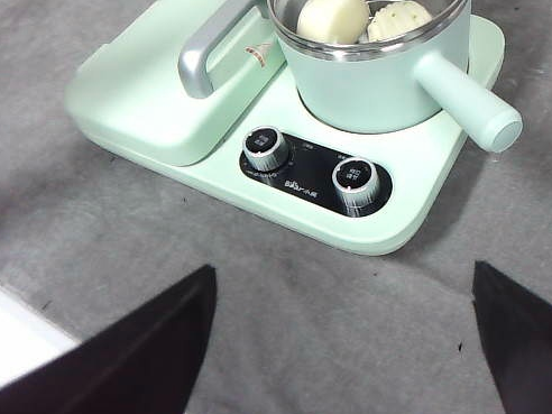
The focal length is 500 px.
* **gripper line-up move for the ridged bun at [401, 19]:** Right: 45 millimetres, up: 31 millimetres
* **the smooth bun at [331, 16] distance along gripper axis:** 315 millimetres
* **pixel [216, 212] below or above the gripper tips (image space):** Above
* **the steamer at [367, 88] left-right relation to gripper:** Right
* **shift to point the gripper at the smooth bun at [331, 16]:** Left: 9 millimetres, up: 32 millimetres
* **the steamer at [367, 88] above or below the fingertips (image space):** Above
